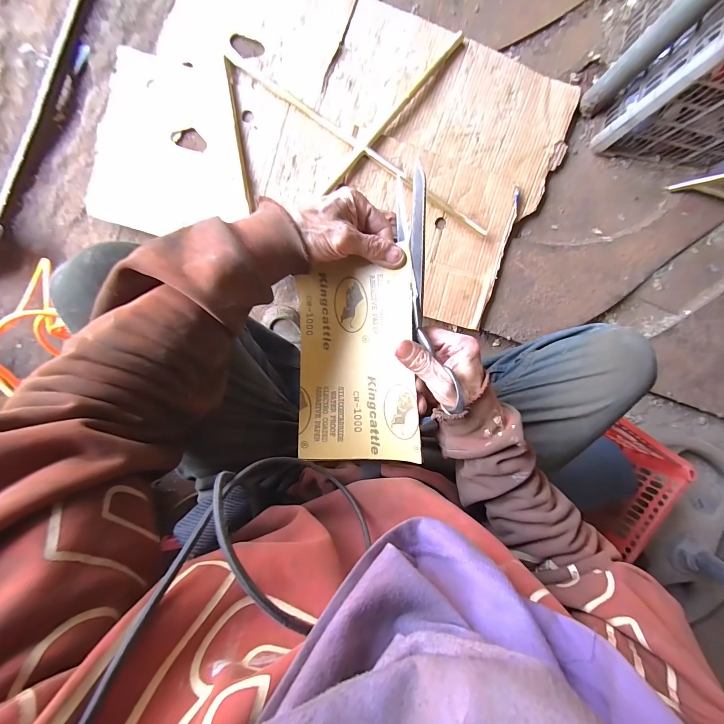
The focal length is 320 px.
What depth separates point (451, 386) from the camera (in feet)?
0.934

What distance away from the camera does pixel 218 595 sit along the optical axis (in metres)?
0.178

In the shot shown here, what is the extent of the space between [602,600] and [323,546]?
0.215 m

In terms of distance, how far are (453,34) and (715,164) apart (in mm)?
566

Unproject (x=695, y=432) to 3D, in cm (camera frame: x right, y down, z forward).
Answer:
(76.0, 16.1, 71.7)

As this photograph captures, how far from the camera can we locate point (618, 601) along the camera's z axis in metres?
0.233

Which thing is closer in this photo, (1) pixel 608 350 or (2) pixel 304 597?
(2) pixel 304 597

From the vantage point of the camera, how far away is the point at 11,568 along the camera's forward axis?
0.145 meters

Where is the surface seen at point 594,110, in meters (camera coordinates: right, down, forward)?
(0.460, -0.497, 0.624)

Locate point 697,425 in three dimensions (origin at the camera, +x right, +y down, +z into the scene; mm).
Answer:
(763, 144, 717)

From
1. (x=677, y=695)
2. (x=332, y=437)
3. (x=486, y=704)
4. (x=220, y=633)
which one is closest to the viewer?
(x=486, y=704)

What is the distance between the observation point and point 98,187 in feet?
1.995

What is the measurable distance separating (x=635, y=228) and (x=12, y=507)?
96.1cm

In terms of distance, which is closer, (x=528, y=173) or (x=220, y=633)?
(x=220, y=633)

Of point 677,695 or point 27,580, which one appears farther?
point 677,695

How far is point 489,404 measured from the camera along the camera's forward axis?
0.964ft

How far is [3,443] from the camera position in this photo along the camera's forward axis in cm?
17.4

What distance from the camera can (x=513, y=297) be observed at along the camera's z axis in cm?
65.9

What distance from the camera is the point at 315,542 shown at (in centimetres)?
24.1

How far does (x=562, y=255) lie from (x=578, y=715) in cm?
75.3

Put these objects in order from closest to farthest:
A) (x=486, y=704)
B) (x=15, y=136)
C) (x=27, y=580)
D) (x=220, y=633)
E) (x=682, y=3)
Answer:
(x=486, y=704)
(x=27, y=580)
(x=220, y=633)
(x=682, y=3)
(x=15, y=136)

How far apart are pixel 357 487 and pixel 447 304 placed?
0.441 m

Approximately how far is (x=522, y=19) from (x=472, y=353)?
2.469 feet
